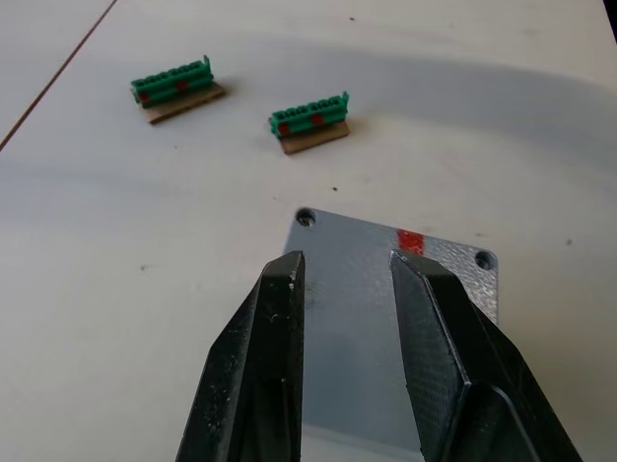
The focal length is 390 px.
camera-nearest of the point at (248, 170) and the point at (442, 438): The point at (442, 438)
sensor-to-point at (12, 114) distance: 226 mm
the point at (609, 72) depth beyond the point at (258, 80): 40 mm
the point at (59, 112) camera depth: 230 mm
lens-to-point at (138, 112) distance: 235 mm
